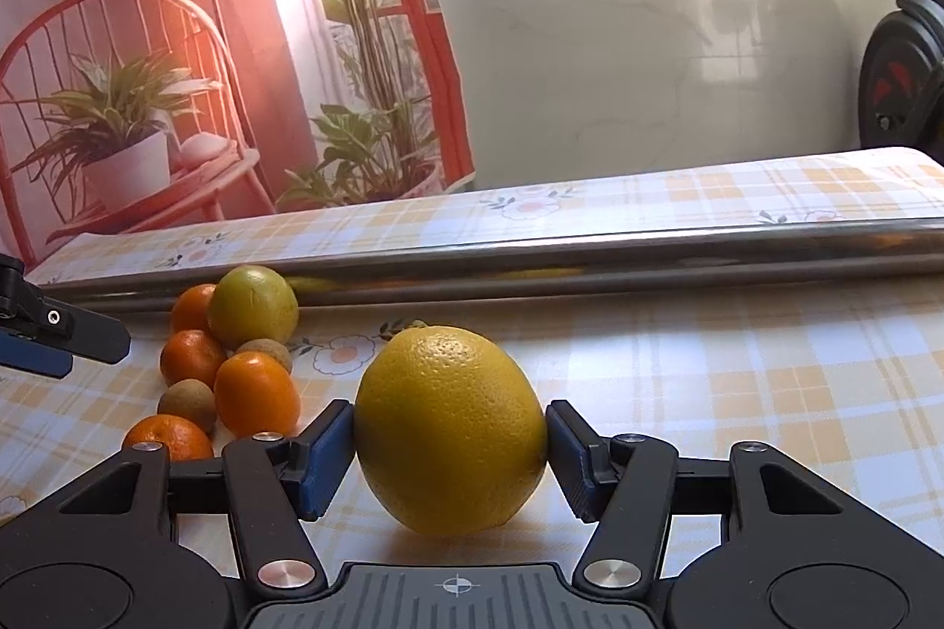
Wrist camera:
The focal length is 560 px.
[request] ok so the large yellow lemon and the checked tablecloth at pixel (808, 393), which one is further away from the camera in this shot
[reply] The checked tablecloth
[request] 3 cm wide hole, the large yellow lemon pass or not
[reply] No
[request] dist the large yellow lemon at pixel (451, 430) to the checked tablecloth?
[reply] Approximately 14 cm
